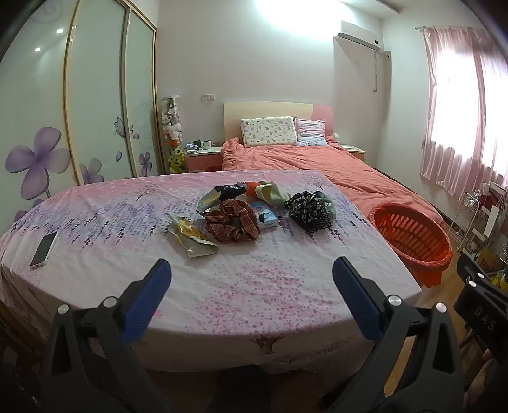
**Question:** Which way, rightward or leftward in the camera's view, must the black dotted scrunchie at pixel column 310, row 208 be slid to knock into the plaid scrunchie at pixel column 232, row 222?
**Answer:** Leftward

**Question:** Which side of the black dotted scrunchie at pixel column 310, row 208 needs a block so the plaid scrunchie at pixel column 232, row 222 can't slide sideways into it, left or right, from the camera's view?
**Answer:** Left

